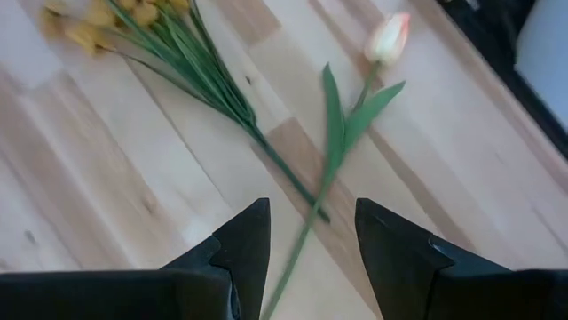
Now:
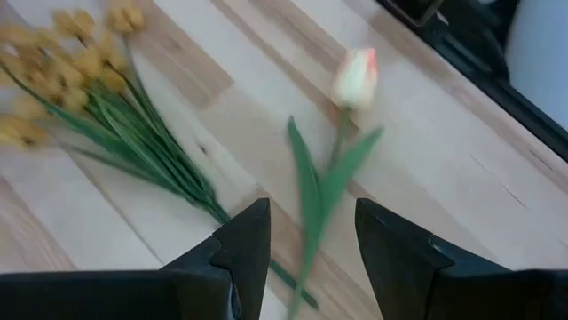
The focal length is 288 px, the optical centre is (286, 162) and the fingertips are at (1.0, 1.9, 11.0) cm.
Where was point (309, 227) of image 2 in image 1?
[331, 159]
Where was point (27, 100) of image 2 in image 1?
[99, 8]
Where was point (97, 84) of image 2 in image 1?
[164, 4]
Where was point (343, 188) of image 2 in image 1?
[362, 131]
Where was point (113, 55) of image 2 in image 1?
out of view
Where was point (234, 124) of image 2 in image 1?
[278, 62]
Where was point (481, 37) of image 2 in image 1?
[499, 20]
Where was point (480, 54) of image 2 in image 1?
[494, 33]
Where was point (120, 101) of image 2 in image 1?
[181, 23]
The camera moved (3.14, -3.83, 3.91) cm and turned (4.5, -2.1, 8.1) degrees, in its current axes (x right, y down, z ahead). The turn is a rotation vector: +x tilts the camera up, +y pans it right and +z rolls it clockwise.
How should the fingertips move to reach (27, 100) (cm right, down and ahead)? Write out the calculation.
Match in image 1: (99, 8)
Lens distortion: small
Corrected for the turn = (99, 8) rotated by (-4.5, 2.1, -8.1) degrees = (103, 64)
Parallax in x = 103 - 27 = 76 px
Pixels from centre = 103 - 286 = -183 px
Depth = (focal length × move right - pixels from centre × move ahead) / parallax = (288 × 3.14 - (-183) × 3.91) / 76 = (904.32 - (-715.53)) / 76 = 1619.85 / 76 = 21.3 cm
Right of the camera ≈ -19.5 cm
Down from the camera ≈ -4.6 cm
From the fingertips = (right, down, depth) - fingertips = (-19.5, -4.6, 21.3) - (1.0, 1.9, 11.0) = (-20.5, -6.5, 10.3) cm
Between the fingers? no
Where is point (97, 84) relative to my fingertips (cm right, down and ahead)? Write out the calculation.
Match in image 1: (164, 4)
Lens distortion: small
Corrected for the turn = (164, 4) rotated by (-4.5, 2.1, -8.1) degrees = (162, 51)
Parallax in x = 162 - 97 = 65 px
Pixels from centre = 162 - 286 = -124 px
Depth = (focal length × move right - pixels from centre × move ahead) / parallax = (288 × 3.14 - (-124) × 3.91) / 65 = (904.32 - (-484.84)) / 65 = 1389.16 / 65 = 21.4 cm
Right of the camera ≈ -14.3 cm
Down from the camera ≈ -5.9 cm
From the fingertips = (right, down, depth) - fingertips = (-14.3, -5.9, 21.4) - (1.0, 1.9, 11.0) = (-15.3, -7.8, 10.4) cm
Between the fingers? no
